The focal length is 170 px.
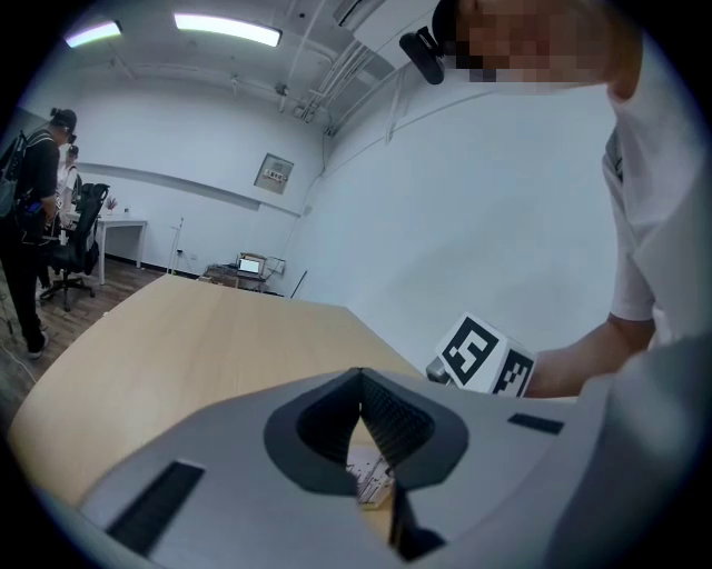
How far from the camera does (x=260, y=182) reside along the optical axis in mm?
2111

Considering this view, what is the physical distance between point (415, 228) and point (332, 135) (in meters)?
2.81

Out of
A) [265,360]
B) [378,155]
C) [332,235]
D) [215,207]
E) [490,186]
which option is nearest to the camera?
[265,360]

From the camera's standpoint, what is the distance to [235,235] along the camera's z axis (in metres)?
2.21

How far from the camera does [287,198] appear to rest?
7.767 ft

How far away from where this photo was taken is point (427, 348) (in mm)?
597

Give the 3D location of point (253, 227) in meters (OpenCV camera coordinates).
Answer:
(-1.582, -0.888, 2.290)

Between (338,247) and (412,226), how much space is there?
0.72 metres

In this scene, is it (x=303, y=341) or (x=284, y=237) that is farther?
(x=284, y=237)

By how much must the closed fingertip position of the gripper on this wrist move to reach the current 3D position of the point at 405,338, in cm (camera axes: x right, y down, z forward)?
(20.8, 18.0, 58.1)

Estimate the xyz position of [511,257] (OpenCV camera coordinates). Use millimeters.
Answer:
(491, -86, 414)

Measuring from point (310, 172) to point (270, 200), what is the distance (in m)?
0.79

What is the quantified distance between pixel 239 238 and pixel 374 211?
2.27 meters

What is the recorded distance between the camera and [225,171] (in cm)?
179.9

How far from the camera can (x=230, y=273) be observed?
2116 millimetres

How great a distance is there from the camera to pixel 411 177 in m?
0.84

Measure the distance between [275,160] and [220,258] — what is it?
1.74 meters

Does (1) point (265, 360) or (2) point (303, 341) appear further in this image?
(2) point (303, 341)

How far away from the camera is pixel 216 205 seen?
1.94 metres

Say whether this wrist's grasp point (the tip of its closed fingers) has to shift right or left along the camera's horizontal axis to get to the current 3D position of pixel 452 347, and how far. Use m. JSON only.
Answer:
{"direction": "right", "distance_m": 0.094}

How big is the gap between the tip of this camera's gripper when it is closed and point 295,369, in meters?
0.37

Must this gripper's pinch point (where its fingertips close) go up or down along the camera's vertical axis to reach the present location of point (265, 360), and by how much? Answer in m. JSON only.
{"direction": "down", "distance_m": 0.144}

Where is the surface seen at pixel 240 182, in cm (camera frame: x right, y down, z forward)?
(-169.3, -150.9, 197.3)

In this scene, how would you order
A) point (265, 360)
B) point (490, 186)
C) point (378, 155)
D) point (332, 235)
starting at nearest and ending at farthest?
point (265, 360), point (490, 186), point (378, 155), point (332, 235)

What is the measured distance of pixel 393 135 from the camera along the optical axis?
1042 mm

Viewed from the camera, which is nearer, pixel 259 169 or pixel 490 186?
pixel 490 186

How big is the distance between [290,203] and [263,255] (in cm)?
93.0
